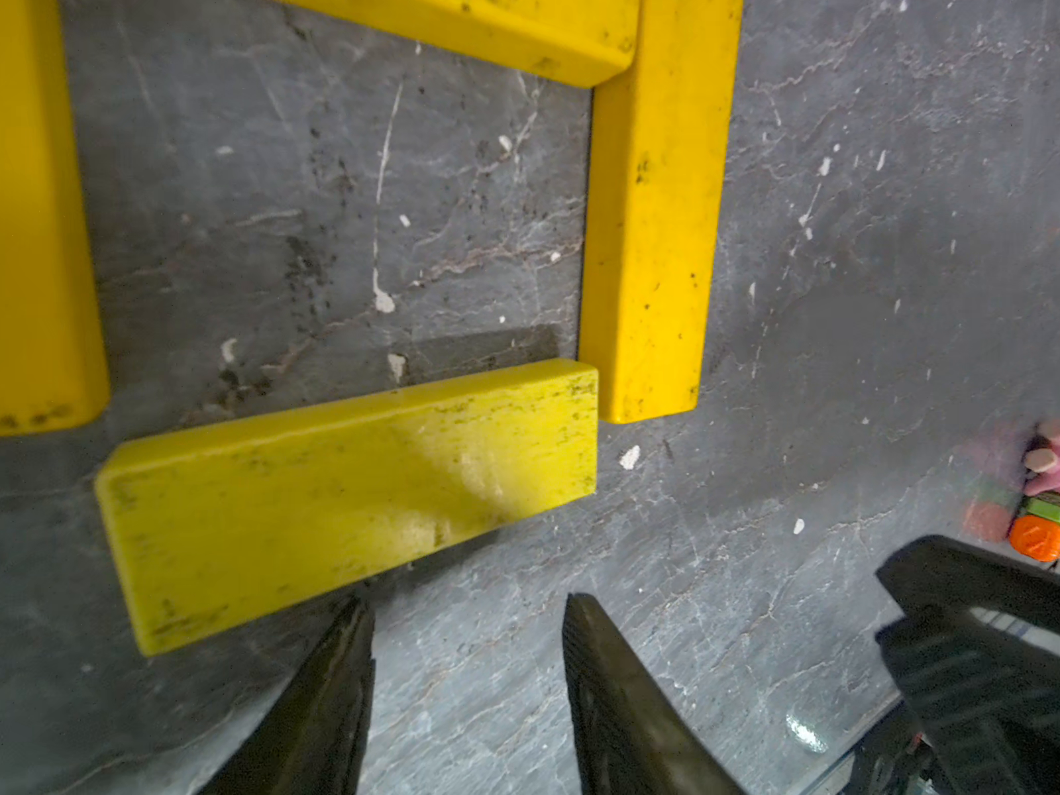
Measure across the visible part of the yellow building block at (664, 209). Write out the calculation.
Actual size ≈ 3.1 cm
Edge pixels: (588, 201), (718, 215)
Size in the image = √((718 - 588)² + (215 - 201)²) = 131 px
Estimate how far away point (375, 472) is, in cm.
7.7
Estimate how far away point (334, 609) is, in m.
0.094
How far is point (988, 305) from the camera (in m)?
0.236
